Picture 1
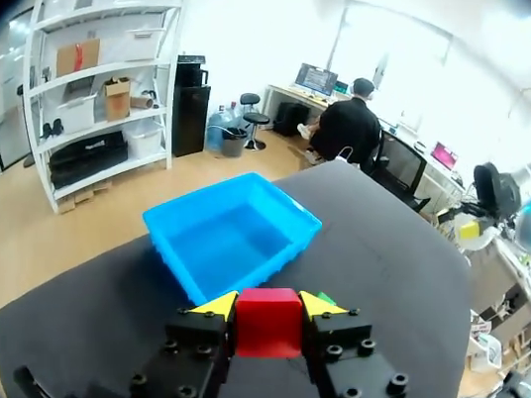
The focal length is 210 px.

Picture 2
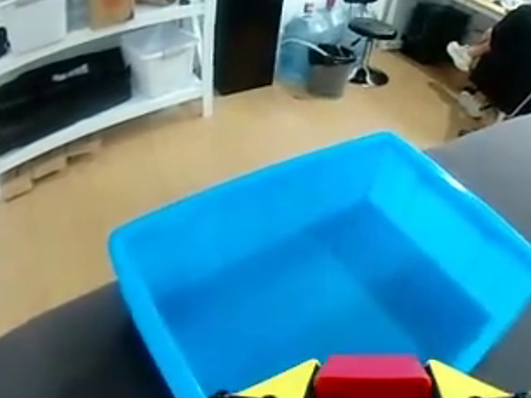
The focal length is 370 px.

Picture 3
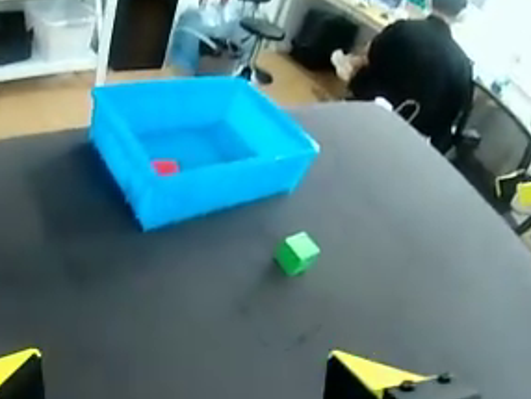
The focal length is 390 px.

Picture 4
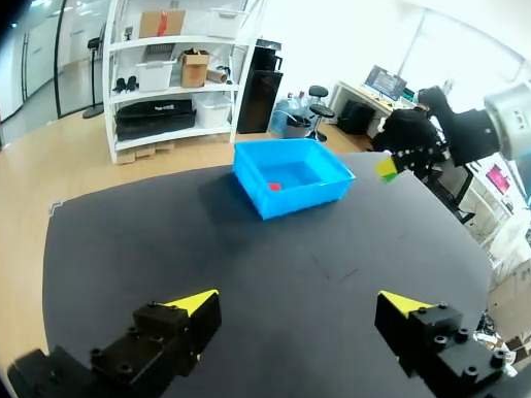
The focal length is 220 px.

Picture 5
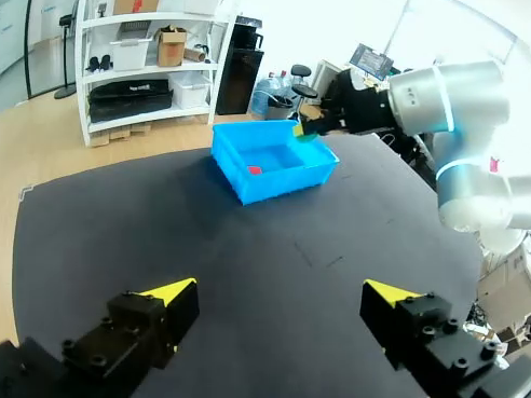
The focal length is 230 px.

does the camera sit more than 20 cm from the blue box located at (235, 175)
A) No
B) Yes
B) Yes
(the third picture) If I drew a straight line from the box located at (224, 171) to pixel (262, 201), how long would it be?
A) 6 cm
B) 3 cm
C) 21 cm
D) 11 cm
D) 11 cm
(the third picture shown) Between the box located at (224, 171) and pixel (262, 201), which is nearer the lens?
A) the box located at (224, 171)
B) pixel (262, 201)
A) the box located at (224, 171)
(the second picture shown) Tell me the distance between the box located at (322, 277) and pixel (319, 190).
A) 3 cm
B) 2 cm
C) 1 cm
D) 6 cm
D) 6 cm
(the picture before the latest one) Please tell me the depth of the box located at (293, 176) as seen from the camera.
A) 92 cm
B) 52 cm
B) 52 cm
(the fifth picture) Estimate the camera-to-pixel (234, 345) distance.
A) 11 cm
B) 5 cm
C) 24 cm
C) 24 cm
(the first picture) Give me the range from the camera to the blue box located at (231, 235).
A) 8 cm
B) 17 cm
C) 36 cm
C) 36 cm
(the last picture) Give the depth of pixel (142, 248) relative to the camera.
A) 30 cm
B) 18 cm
A) 30 cm
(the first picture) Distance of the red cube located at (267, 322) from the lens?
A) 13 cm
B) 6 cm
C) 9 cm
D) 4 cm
C) 9 cm
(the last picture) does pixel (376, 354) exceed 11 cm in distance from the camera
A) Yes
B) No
A) Yes
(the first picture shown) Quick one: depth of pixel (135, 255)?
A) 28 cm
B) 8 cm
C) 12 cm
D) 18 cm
A) 28 cm
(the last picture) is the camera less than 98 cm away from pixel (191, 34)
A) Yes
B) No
B) No
